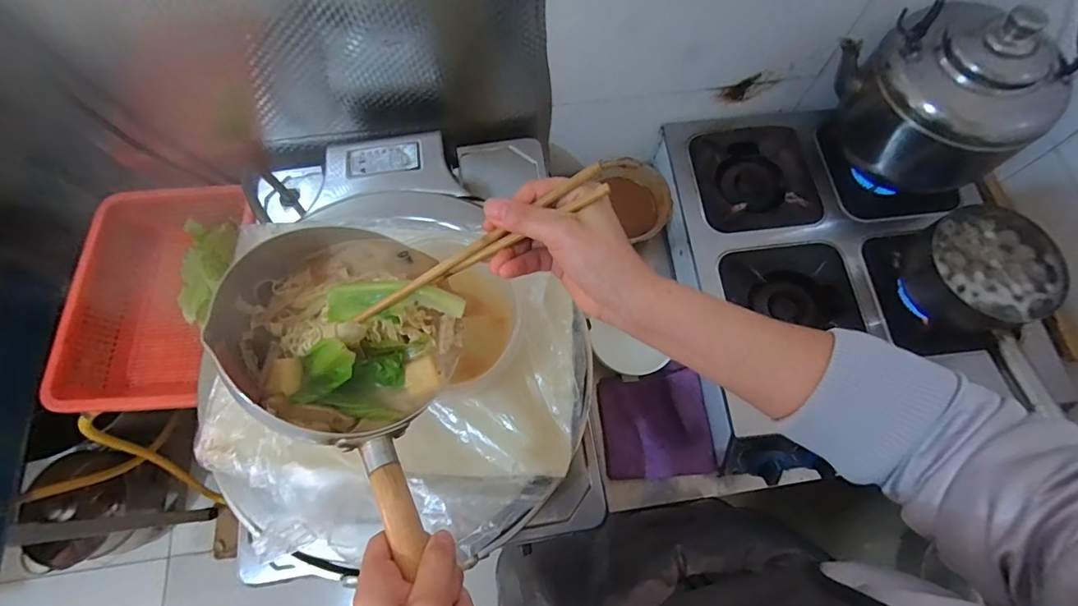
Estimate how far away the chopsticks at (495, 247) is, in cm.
34.0
